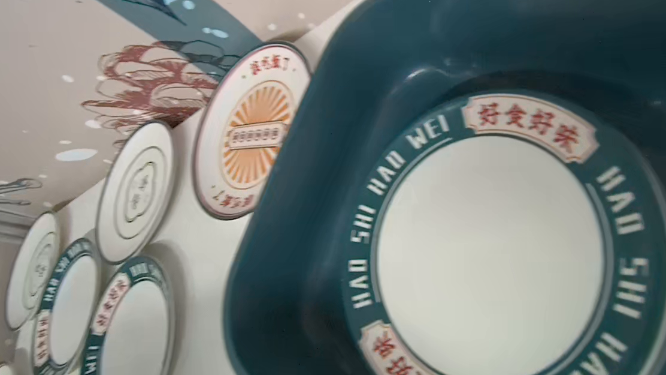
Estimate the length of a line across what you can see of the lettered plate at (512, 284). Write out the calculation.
Physical size ≈ 17.3 cm
Edges: (358, 345), (663, 194)
Apparent size = √((663 − 358)² + (345 − 194)²) = 340 px
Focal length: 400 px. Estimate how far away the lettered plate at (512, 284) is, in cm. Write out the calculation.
Depth = focal length × physical size / apparent size = 400 × 17.3 / 340 = 20.4 cm
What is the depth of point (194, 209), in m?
0.455
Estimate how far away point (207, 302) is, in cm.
39.4
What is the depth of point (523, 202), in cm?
21.4
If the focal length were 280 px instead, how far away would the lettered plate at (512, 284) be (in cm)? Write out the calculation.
Depth = focal length × physical size / apparent size = 280 × 17.3 / 340 = 14.2 cm
